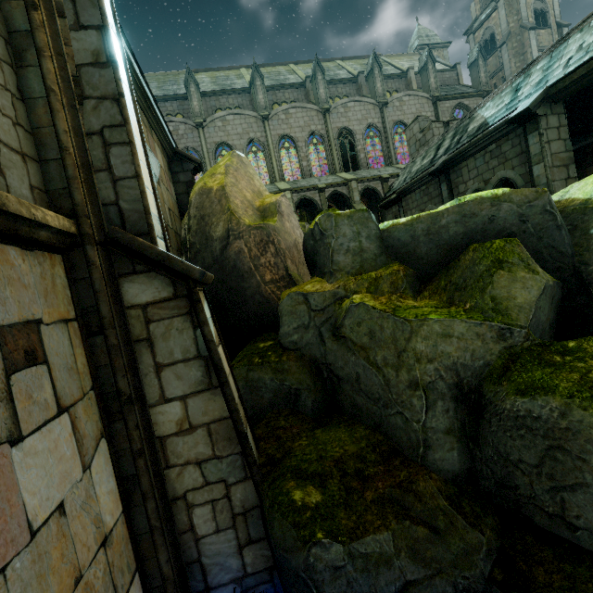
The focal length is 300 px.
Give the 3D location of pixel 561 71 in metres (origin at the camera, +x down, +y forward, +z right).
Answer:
(-5.94, 7.84, 6.99)

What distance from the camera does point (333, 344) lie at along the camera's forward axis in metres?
4.47

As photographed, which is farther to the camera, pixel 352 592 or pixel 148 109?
pixel 148 109

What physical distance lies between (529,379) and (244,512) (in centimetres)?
319

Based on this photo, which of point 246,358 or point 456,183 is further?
point 456,183

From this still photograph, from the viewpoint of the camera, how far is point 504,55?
3148 centimetres

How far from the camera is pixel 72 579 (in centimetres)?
206

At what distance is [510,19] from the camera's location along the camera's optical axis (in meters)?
31.0

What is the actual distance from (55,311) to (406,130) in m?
18.7

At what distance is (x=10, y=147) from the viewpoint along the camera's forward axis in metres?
2.42

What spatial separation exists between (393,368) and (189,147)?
97.5ft

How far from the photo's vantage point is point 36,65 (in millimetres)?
2748

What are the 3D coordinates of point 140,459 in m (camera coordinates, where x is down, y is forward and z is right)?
(1.60, 2.92, -1.54)

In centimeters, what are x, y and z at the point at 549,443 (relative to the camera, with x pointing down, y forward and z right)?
(126, 254, 217)

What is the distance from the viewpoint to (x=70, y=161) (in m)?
2.78

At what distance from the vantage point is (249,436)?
3.62 m

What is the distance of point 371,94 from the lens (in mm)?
30469

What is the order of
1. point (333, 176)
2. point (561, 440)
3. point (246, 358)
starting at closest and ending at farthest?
point (561, 440)
point (246, 358)
point (333, 176)

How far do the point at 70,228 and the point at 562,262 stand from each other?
18.3 feet

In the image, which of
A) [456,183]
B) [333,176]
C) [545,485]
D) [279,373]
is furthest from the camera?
[333,176]

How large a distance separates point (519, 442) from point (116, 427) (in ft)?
12.6

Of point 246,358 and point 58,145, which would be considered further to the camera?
point 246,358

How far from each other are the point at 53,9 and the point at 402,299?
488 cm
